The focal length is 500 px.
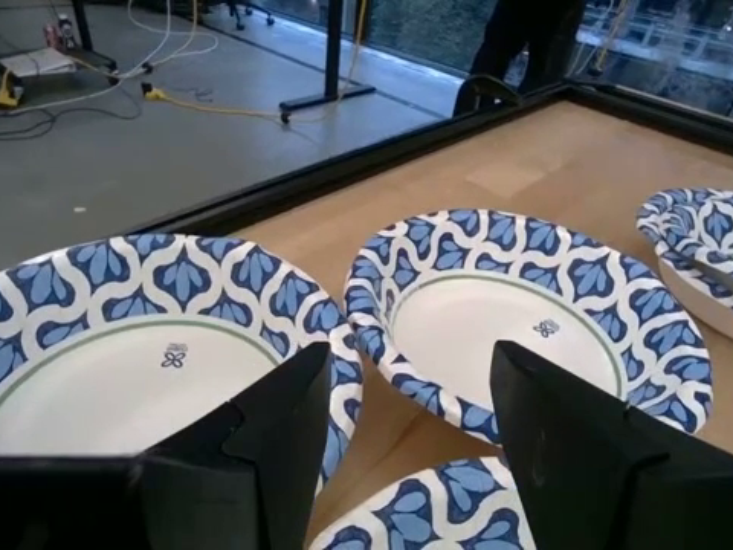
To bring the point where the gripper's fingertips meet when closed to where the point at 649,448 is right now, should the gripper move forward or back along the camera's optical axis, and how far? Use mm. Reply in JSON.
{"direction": "back", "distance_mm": 48}

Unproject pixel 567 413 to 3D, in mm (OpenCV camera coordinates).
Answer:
(30, 21, 74)

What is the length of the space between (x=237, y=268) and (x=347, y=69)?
11.164ft

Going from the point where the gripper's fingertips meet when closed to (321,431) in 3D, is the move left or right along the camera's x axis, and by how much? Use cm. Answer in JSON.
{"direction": "left", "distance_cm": 1.9}

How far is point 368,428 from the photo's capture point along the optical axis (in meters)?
0.233

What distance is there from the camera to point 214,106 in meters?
2.680

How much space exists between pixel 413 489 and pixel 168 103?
9.472ft

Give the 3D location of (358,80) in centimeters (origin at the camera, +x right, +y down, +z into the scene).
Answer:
(-5.6, -127.0, 323.1)

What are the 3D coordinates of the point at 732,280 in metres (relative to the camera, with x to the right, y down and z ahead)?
(0.207, 0.003, 0.276)

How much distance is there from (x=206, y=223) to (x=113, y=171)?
6.628 feet

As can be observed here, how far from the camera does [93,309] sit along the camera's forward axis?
0.253m

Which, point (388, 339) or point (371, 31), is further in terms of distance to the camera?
point (371, 31)

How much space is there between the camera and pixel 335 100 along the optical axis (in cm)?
292.9

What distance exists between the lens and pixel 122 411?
225 mm

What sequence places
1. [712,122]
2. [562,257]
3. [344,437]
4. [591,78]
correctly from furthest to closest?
[591,78]
[712,122]
[562,257]
[344,437]

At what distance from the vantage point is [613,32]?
285.1 centimetres

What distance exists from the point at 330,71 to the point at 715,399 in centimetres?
299.3

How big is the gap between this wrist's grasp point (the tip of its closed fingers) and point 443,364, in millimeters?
164

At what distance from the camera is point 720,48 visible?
260.9cm

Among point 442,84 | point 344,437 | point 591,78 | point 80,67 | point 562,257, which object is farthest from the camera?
point 442,84

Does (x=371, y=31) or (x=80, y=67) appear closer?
(x=80, y=67)

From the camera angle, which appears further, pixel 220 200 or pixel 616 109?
pixel 616 109

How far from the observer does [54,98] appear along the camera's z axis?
2.552 meters

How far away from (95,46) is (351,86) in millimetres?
1683

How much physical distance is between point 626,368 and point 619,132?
1.447ft

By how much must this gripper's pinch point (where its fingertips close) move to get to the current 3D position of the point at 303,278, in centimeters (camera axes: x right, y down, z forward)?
(-4.3, -1.8, 14.4)

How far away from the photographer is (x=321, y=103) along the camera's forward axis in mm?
2856
